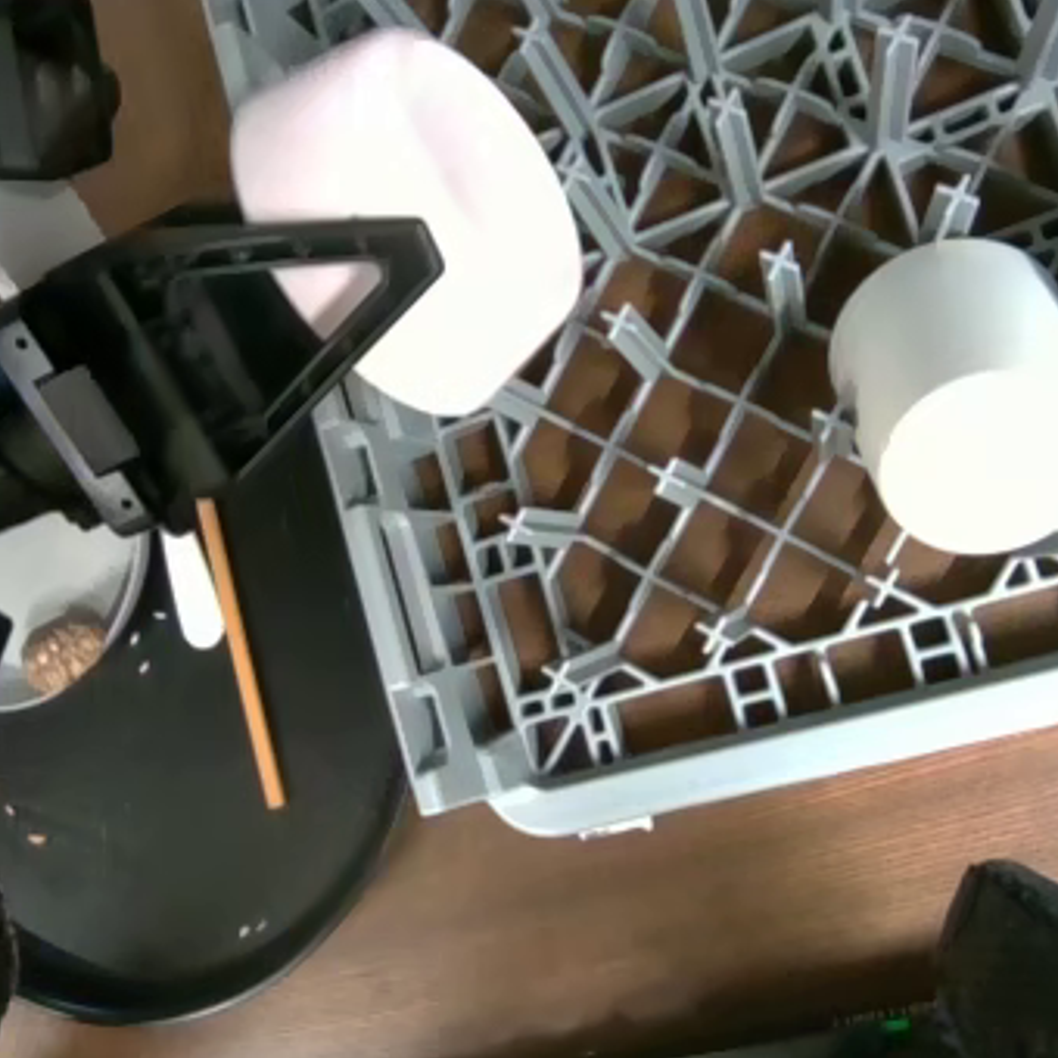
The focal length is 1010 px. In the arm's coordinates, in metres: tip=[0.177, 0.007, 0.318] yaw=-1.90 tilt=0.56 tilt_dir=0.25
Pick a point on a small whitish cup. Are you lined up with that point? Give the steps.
Small whitish cup: at (956, 359)
Where the gripper would land: (743, 657)
Gap right in the picture ≈ 0.065 m
Gap up in the picture ≈ 0.091 m
Picture right, in the arm's axes = (cos(yaw), sin(yaw)) = (cos(-1.90), sin(-1.90)) = (-0.323, -0.946)
Picture up, in the arm's axes = (-sin(yaw), cos(yaw)) = (0.946, -0.323)
Move = gap right × picture right + gap up × picture up = 0.065 × (-0.323, -0.946) + 0.091 × (0.946, -0.323) = (0.065, -0.091) m
Target = tip + move = (0.177, 0.007) + (0.065, -0.091) = (0.242, -0.084) m
Distance to move = √(0.065² + (-0.091)²) = 0.112 m
Lined up (within 0.02 m)? 0.112 ≥ 0.02, so no
